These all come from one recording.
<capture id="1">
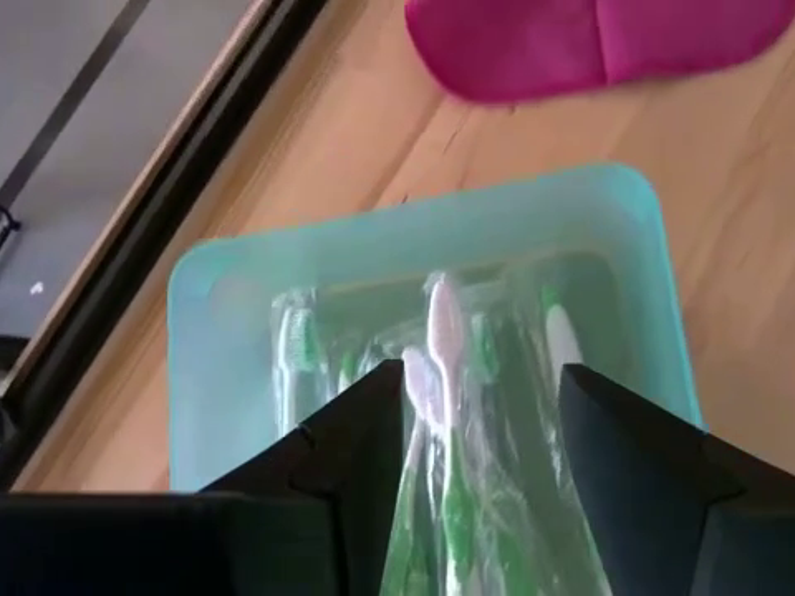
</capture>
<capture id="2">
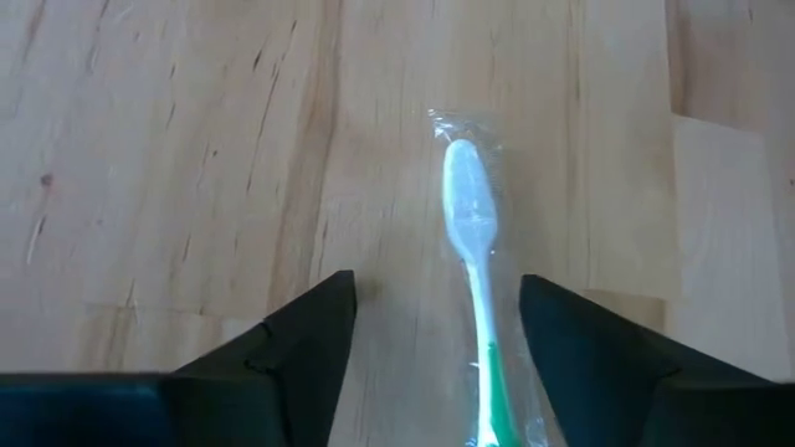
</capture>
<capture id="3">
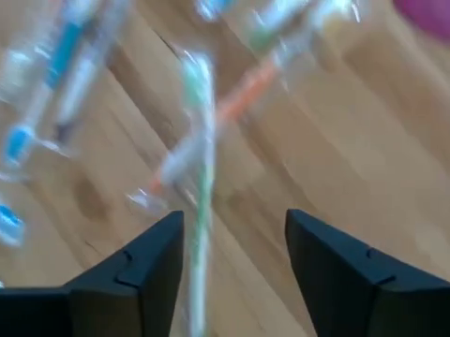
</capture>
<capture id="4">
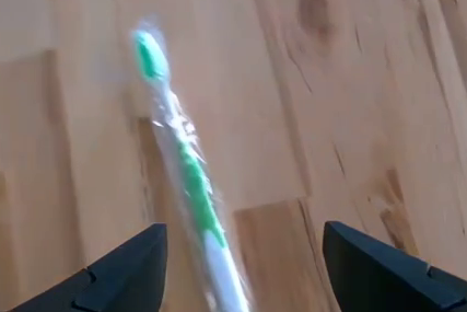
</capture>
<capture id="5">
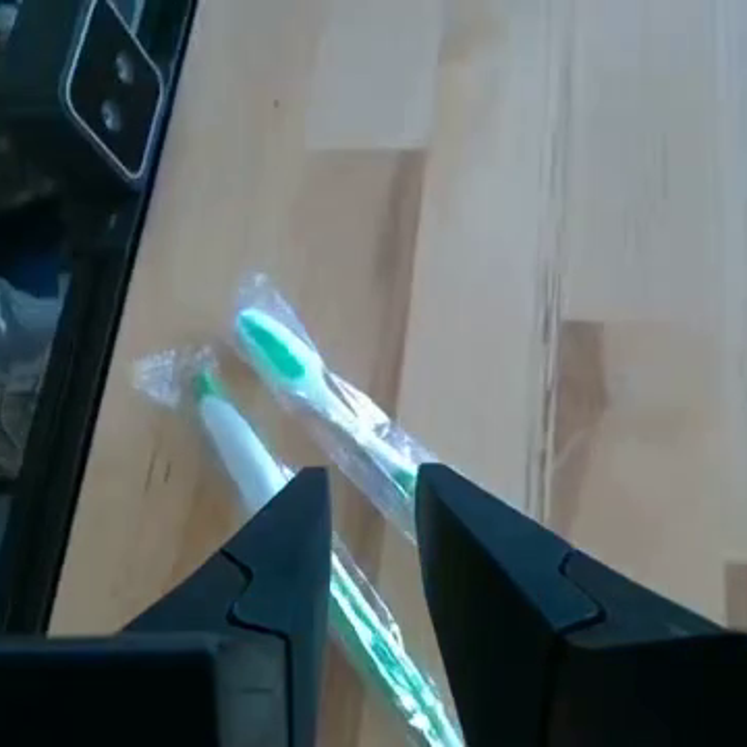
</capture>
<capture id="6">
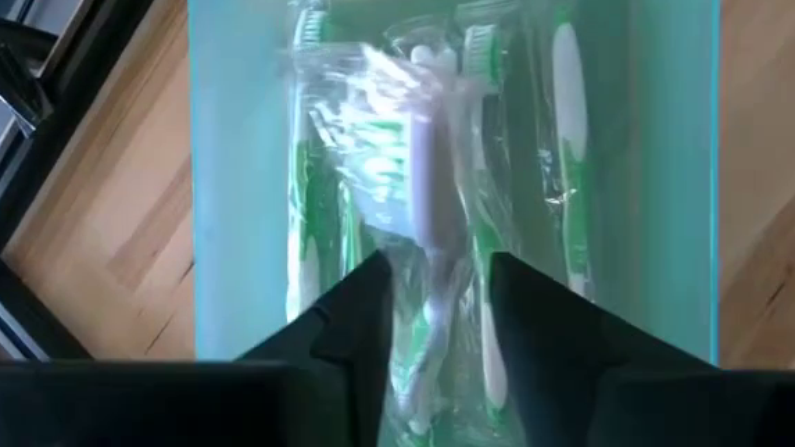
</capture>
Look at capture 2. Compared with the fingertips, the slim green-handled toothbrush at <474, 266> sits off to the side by 10 mm to the right.
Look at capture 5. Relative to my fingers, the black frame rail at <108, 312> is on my left.
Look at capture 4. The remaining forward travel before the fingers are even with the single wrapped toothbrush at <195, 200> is 83 mm.
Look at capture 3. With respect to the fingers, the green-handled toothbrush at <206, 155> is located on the left.
